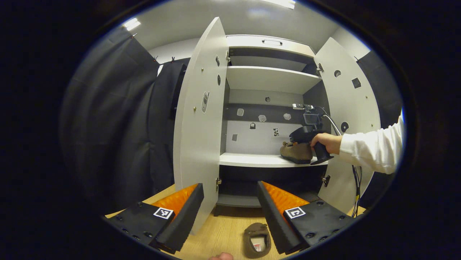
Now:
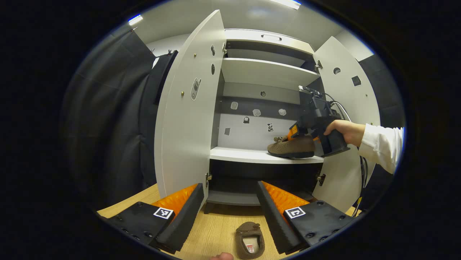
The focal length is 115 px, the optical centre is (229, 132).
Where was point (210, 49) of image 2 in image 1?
[215, 60]
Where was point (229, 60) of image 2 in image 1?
[233, 68]
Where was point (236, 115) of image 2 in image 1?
[242, 121]
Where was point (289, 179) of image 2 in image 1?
[295, 181]
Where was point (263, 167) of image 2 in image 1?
[269, 171]
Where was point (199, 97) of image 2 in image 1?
[208, 109]
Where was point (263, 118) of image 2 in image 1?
[269, 124]
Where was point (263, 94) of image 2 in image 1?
[267, 100]
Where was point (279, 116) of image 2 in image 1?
[284, 121]
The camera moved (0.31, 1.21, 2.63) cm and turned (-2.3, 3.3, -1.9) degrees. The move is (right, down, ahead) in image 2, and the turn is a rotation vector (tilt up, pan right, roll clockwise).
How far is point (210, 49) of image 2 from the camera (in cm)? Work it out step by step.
Match in image 1: (215, 60)
Lens distortion: too large to triangulate
Depth ≈ 25.1 cm
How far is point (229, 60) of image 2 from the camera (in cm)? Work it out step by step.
Match in image 1: (233, 68)
Lens distortion: too large to triangulate
Depth ≈ 44.5 cm
